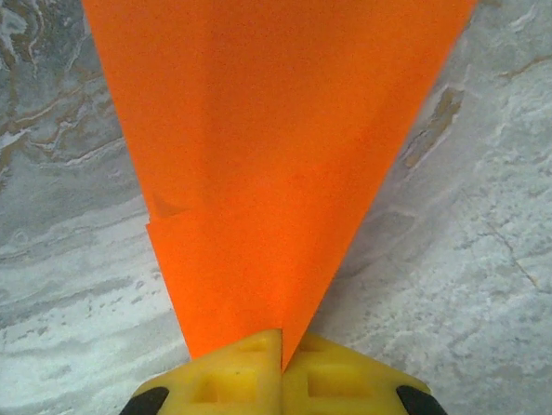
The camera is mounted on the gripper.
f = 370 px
distance camera the spot at pixel 474,244
Report lengths in mm. Just the number.
=> 93
Does the spot at pixel 29,104 lie beyond 70 mm of the camera? (yes/no)
=> Yes.
Give me the depth of the spot at pixel 274,51. Report lengths in mm. Just the number.
=> 93
Let me know the depth of the spot at pixel 420,54. Report lengths in mm. Just the number.
=> 94
What is the distance between the camera and the spot at pixel 464,293 (mm)? Just the number.
=> 93
What's the camera depth reading for the spot at pixel 437,397 (mm)? Just the number.
=> 92
Could you estimate how far the spot at pixel 144,269 is from the camera (mm)? Just the number.
=> 97
